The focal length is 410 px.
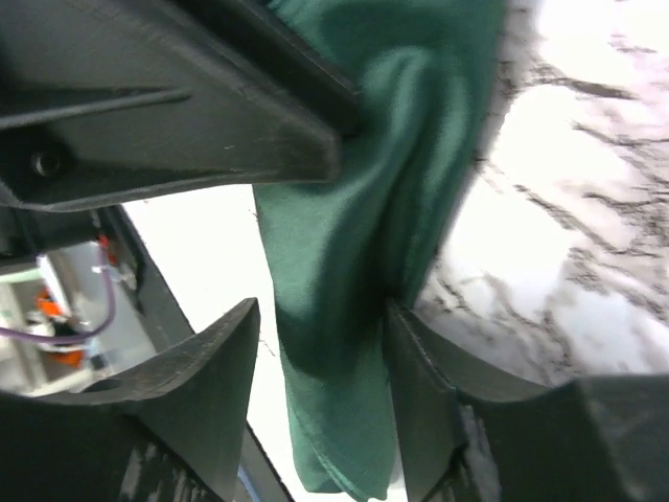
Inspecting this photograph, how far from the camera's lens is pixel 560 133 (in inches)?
3.71

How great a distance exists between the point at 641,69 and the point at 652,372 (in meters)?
0.07

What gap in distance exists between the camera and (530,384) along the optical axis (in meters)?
0.07

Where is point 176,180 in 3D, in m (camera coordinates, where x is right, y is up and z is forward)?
(-0.040, 0.018, 0.101)

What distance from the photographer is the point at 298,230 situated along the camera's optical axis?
0.13 meters

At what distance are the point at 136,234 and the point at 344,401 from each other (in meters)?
0.30

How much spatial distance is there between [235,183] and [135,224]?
1.026 feet

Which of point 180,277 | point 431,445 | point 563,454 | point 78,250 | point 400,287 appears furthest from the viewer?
point 78,250

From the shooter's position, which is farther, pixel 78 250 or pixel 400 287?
pixel 78 250

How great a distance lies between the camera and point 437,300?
137mm

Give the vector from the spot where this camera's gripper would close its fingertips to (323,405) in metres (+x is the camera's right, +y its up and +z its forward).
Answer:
(0.001, -0.037, 0.003)

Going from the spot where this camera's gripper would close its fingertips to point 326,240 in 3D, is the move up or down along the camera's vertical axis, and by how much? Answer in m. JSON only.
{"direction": "up", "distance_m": 0.024}

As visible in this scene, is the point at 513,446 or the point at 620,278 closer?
the point at 513,446

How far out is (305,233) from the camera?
0.421 ft

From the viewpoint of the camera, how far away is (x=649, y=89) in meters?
0.08

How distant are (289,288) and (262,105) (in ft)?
0.23

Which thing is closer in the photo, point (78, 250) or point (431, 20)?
point (431, 20)

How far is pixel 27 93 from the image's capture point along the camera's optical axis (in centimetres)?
9.2

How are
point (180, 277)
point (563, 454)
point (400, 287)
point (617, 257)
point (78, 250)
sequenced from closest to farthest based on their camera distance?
point (563, 454)
point (617, 257)
point (400, 287)
point (180, 277)
point (78, 250)

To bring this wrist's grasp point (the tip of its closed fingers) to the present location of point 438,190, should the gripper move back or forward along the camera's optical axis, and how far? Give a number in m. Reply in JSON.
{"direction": "back", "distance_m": 0.032}

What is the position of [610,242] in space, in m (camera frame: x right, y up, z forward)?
(0.063, 0.003, 0.094)

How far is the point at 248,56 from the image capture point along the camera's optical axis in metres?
0.10

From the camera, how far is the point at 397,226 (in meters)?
0.13

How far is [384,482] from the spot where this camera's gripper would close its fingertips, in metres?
0.08

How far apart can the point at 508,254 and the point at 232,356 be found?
79 mm

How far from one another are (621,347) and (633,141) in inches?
1.93

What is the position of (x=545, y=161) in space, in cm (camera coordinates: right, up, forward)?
(5.0, 2.2, 9.9)
